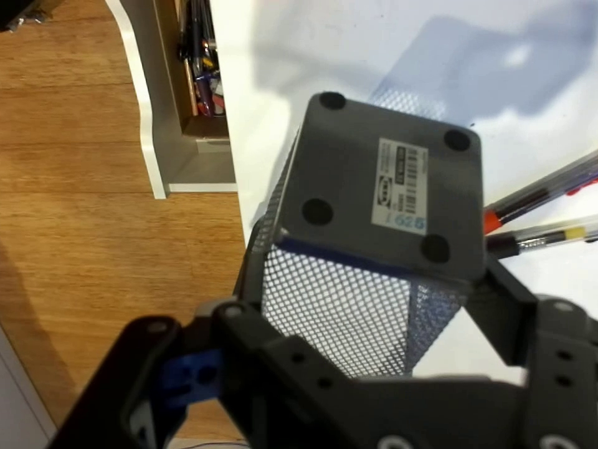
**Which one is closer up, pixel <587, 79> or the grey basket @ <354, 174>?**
The grey basket @ <354, 174>.

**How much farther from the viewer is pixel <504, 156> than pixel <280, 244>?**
~4.6 inches.

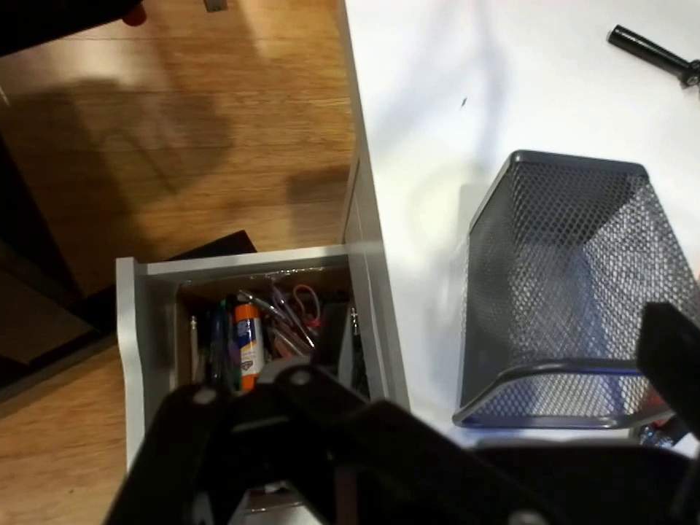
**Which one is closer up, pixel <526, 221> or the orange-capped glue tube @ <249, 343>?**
Pixel <526, 221>.

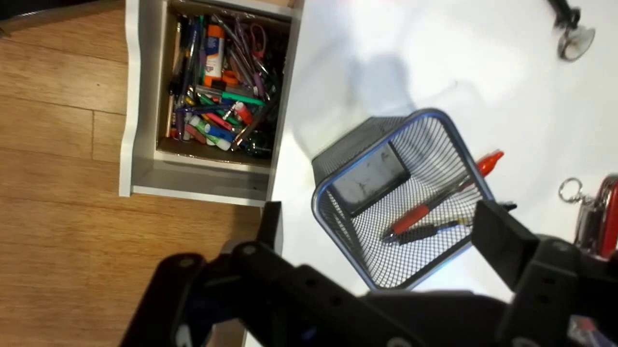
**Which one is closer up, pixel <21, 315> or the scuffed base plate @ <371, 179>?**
The scuffed base plate @ <371, 179>.

